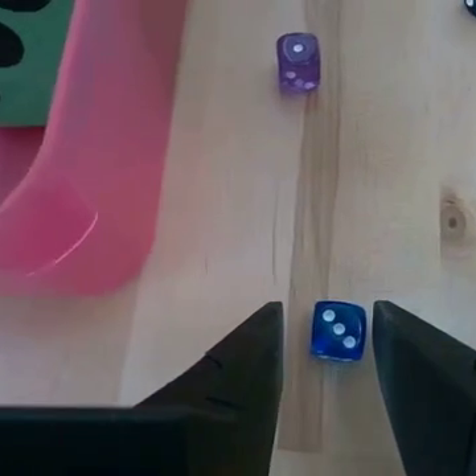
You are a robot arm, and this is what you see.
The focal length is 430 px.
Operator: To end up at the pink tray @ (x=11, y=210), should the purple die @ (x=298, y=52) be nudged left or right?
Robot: left
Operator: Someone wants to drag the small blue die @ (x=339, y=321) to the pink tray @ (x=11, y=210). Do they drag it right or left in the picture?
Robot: left
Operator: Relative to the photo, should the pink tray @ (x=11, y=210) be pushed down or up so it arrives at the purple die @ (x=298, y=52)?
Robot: up
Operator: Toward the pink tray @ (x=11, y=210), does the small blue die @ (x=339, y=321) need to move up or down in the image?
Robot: up
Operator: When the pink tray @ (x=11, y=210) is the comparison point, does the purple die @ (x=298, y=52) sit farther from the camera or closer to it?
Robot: farther
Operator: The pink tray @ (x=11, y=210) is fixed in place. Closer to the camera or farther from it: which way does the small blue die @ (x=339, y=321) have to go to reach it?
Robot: closer
